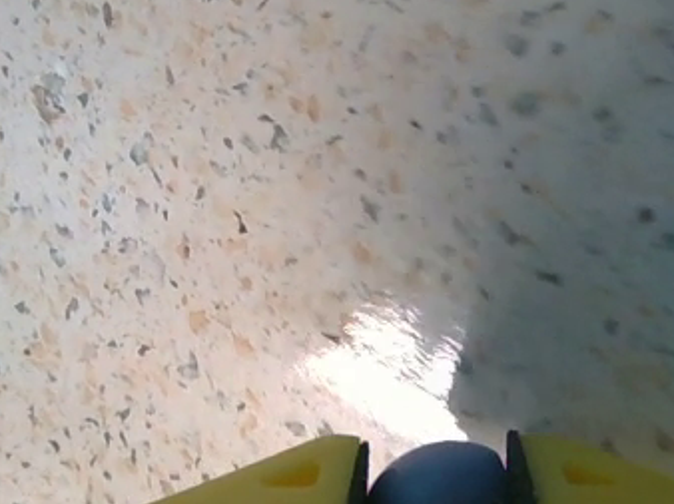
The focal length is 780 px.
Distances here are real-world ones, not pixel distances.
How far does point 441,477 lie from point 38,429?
0.098 metres

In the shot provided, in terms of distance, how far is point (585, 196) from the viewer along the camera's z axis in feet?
0.291

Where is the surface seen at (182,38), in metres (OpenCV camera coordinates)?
(-0.023, -0.032, 0.116)

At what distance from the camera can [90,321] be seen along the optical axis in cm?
14.2

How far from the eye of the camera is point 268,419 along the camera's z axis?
0.409ft

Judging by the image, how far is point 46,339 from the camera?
0.150 metres

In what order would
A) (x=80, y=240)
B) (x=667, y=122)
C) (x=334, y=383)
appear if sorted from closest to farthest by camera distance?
(x=667, y=122), (x=334, y=383), (x=80, y=240)

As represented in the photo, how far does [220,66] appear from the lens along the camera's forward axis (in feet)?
0.372

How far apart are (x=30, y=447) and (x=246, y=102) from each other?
8.8 cm

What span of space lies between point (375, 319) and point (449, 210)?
0.020 meters

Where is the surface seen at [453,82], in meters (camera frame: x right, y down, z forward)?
(0.014, -0.021, 0.094)

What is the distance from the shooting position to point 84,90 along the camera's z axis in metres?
0.129

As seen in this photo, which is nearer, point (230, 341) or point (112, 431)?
point (230, 341)

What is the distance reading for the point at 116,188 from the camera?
131 mm

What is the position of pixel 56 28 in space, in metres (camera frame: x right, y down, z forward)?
(-0.045, -0.037, 0.130)

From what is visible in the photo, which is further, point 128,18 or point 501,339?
point 128,18

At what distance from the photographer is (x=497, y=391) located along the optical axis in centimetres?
10.2

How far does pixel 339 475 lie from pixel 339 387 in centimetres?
3.5

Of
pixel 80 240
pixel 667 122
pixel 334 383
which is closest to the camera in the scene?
pixel 667 122

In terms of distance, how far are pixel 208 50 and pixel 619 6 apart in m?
0.059

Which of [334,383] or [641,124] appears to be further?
[334,383]

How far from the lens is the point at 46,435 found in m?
0.156

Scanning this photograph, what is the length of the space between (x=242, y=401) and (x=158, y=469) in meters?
0.025
